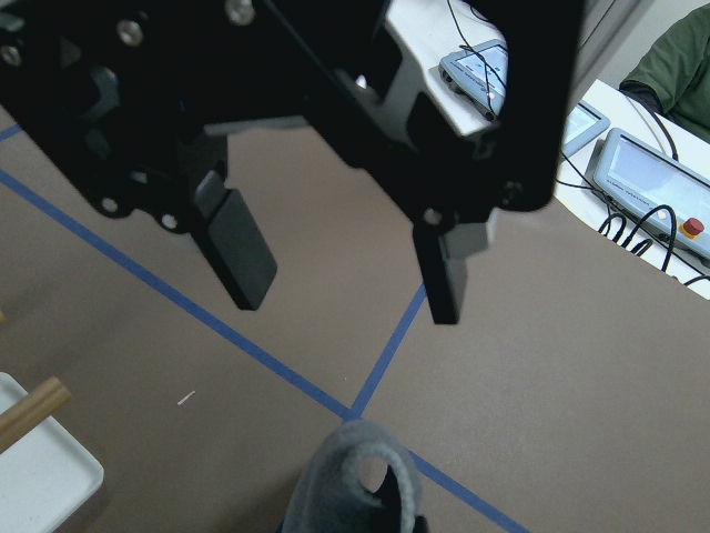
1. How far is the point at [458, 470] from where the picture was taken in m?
0.405 m.
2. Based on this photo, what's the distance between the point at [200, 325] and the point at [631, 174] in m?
0.818 m.
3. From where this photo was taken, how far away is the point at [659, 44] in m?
1.295 m.
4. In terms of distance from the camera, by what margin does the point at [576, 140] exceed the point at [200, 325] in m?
0.506 m.
